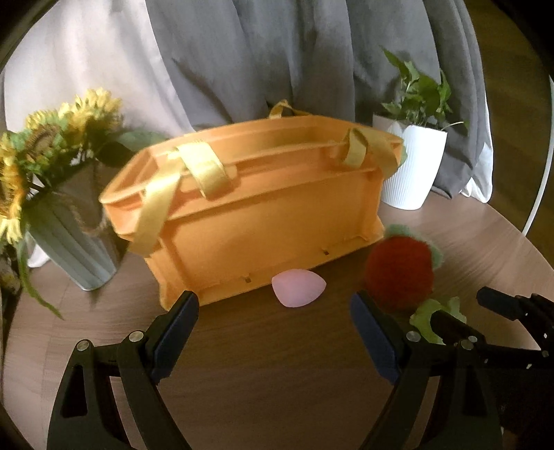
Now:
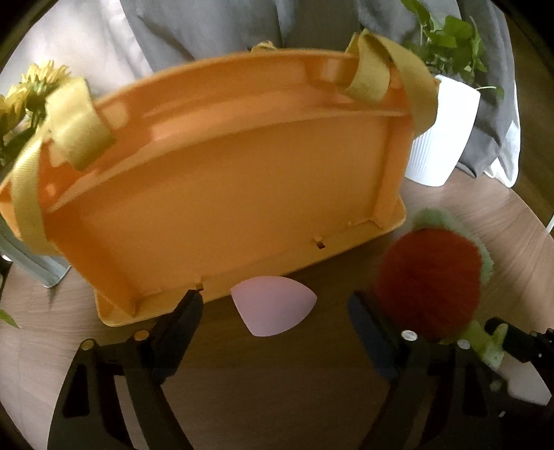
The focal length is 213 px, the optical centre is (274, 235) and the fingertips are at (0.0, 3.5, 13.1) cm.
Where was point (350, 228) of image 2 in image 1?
[345, 242]
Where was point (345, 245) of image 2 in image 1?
[342, 252]
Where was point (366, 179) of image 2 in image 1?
[355, 209]
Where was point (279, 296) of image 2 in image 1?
[303, 282]
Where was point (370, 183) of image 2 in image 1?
[358, 211]
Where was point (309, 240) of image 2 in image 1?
[318, 249]
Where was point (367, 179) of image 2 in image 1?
[355, 209]
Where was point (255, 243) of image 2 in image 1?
[285, 250]
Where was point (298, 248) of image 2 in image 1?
[311, 254]
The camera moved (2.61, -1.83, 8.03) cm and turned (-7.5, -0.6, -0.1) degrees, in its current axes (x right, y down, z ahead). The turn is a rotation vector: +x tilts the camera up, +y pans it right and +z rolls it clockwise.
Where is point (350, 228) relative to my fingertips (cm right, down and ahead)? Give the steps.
Match in image 1: (345, 242)
Lens distortion: small
Without the rotation = (345, 242) rotated by (7.5, 0.6, 0.1) degrees = (348, 214)
Disparity in y = 214 - 228 = -14 px
Pixels from centre = 214 - 235 = -21 px
Depth = (focal length * move down - pixels from centre * move ahead) / disparity = (213 * (-1.83) - (-21) * 8.03) / (-14) = (-389.79 - (-168.63)) / (-14) = -221.16 / (-14) = 15.8 cm
Right of the camera ≈ 5.9 cm
Down from the camera ≈ -0.5 cm
Offset = (right, down, depth) - fingertips = (5.9, -0.5, 15.8) - (0.0, 3.5, 13.1) = (5.9, -4.0, 2.7) cm
Between the fingers? no
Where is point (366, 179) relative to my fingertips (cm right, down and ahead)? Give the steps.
Match in image 1: (355, 209)
Lens distortion: small
Without the rotation = (355, 209) rotated by (7.5, 0.6, 0.1) degrees = (360, 180)
Disparity in x = 360 - 366 = -6 px, too small to triangulate
Depth ≈ 13.6 cm
Right of the camera ≈ 6.5 cm
Down from the camera ≈ -3.9 cm
Offset = (right, down, depth) - fingertips = (6.5, -3.9, 13.6) - (0.0, 3.5, 13.1) = (6.5, -7.4, 0.5) cm
Between the fingers? no
